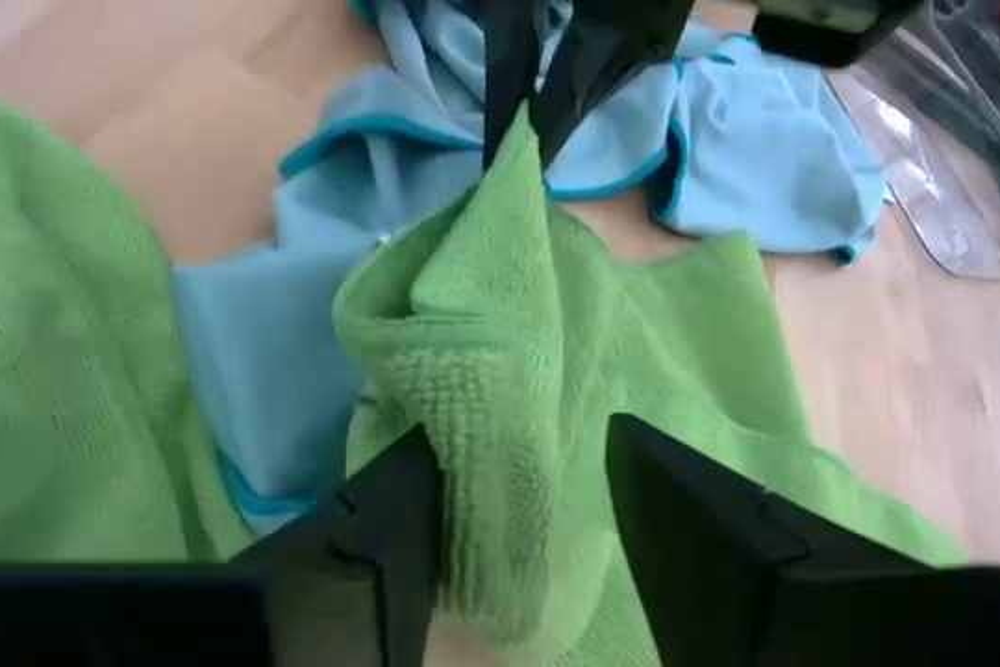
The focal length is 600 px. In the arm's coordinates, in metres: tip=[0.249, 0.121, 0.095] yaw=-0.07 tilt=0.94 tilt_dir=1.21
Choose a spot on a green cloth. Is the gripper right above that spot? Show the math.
Green cloth: at (47, 460)
Where the gripper would land: (525, 439)
Offset right in the picture ~ -0.093 m
Offset up in the picture ~ 0.010 m (measured parallel to the ground, though from here the point appears below the landing spot)
Picture right, in the arm's axes = (cos(yaw), sin(yaw)) = (cos(-0.07), sin(-0.07)) = (0.998, -0.070)
Picture up, in the arm's axes = (-sin(yaw), cos(yaw)) = (0.070, 0.998)
Move = offset right * picture right + offset up * picture up = -0.093 * (0.998, -0.070) + 0.010 * (0.070, 0.998) = (-0.092, 0.016) m
New position = tip + move = (0.249, 0.121) + (-0.092, 0.016) = (0.157, 0.137) m
Length of the move = sqrt((-0.092)**2 + 0.016**2) = 0.093 m
Lined up (within 0.02 m)? 0.093 >= 0.02, so no
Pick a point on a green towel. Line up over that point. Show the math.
Green towel: at (515, 336)
Where the gripper would land: (525, 439)
Offset right in the picture ~ -0.003 m
Offset up in the picture ~ 0.018 m
Picture right, in the arm's axes = (cos(yaw), sin(yaw)) = (cos(-0.07), sin(-0.07)) = (0.998, -0.070)
Picture up, in the arm's axes = (-sin(yaw), cos(yaw)) = (0.070, 0.998)
Move = offset right * picture right + offset up * picture up = -0.003 * (0.998, -0.070) + 0.018 * (0.070, 0.998) = (-0.002, 0.018) m
New position = tip + move = (0.249, 0.121) + (-0.002, 0.018) = (0.247, 0.139) m
Length of the move = sqrt((-0.002)**2 + 0.018**2) = 0.018 m
Already lined up (within 0.02 m)? 0.018 < 0.02, so yes
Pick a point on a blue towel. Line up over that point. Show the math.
Blue towel: at (726, 130)
Where the gripper would land: (525, 439)
Offset right in the picture ~ 0.190 m
Offset up in the picture ~ 0.253 m
Picture right, in the arm's axes = (cos(yaw), sin(yaw)) = (cos(-0.07), sin(-0.07)) = (0.998, -0.070)
Picture up, in the arm's axes = (-sin(yaw), cos(yaw)) = (0.070, 0.998)
Move = offset right * picture right + offset up * picture up = 0.190 * (0.998, -0.070) + 0.253 * (0.070, 0.998) = (0.207, 0.239) m
New position = tip + move = (0.249, 0.121) + (0.207, 0.239) = (0.456, 0.360) m
Length of the move = sqrt(0.207**2 + 0.239**2) = 0.316 m
Already lined up (within 0.02 m)? 0.316 >= 0.02, so no
